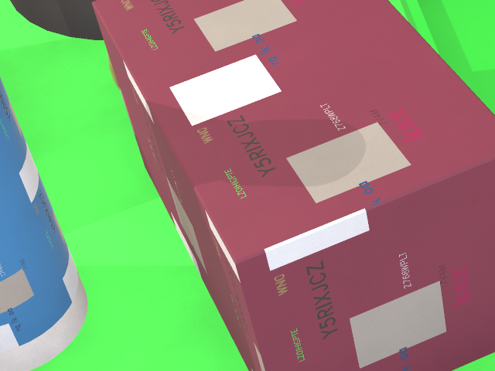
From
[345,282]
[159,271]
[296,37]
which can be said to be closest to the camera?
[345,282]

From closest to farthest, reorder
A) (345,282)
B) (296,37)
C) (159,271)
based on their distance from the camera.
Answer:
(345,282), (296,37), (159,271)

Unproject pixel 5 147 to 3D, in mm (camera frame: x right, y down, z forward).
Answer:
(-88, -14, 461)

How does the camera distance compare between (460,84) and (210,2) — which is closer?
(460,84)

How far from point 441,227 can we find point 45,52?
326 millimetres

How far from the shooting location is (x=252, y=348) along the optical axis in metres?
0.447

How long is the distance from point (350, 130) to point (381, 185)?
3.2 cm

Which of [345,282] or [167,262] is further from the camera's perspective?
[167,262]

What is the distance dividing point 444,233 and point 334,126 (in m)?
0.053

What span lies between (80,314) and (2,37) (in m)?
0.236

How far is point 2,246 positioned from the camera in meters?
0.474

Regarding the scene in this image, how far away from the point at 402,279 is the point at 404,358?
39 mm

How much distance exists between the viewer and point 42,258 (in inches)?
19.40

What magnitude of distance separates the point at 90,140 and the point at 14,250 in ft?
0.490

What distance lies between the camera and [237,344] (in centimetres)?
49.2

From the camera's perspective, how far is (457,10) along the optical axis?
2.090ft

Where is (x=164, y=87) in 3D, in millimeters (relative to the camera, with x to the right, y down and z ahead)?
(-31, -37, 478)

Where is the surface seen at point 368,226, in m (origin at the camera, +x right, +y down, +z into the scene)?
(0.039, 0.013, 0.413)

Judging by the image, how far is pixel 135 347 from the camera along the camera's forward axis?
0.512 meters

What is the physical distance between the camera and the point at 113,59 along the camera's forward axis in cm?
54.0

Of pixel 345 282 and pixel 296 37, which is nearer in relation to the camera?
pixel 345 282

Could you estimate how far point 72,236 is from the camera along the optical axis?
570 mm

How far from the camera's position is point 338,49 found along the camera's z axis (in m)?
0.475
